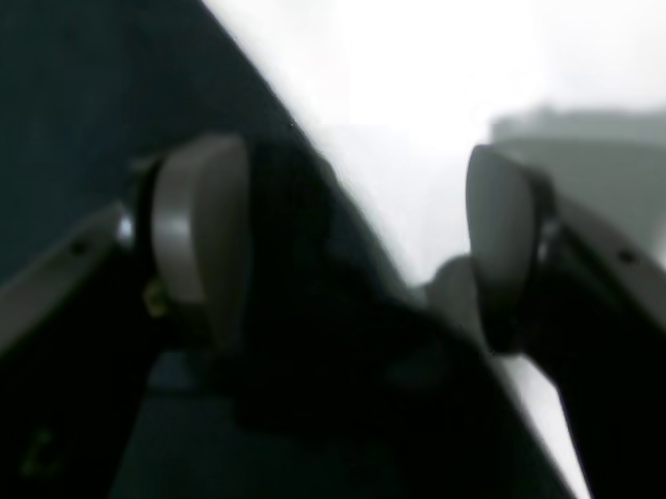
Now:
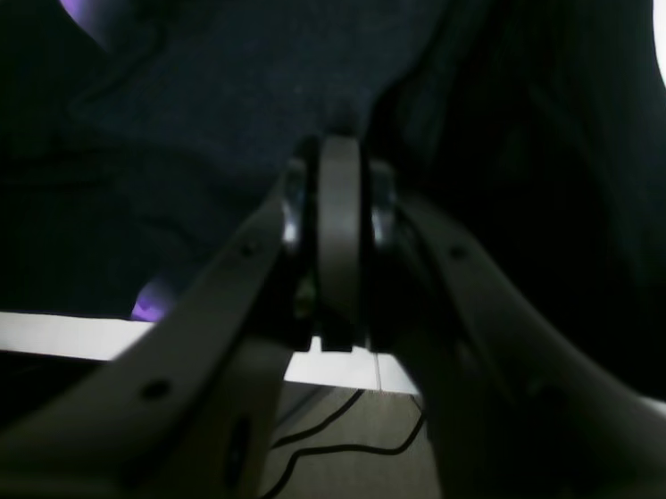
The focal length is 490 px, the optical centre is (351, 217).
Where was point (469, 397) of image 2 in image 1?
on the gripper
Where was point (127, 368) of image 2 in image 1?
on the gripper
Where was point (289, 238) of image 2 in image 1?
on the gripper
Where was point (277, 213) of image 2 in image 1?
on the gripper
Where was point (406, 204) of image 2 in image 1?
on the gripper
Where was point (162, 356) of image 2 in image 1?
on the gripper
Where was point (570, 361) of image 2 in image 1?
on the gripper
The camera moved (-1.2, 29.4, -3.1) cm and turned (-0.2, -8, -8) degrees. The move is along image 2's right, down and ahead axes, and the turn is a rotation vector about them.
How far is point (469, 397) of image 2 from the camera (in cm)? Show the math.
Match in image 1: it moves with the camera, so can't triangulate
Depth ≈ 6.8 cm
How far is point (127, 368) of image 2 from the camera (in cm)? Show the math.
Match in image 1: it moves with the camera, so can't triangulate
Depth ≈ 6.1 cm
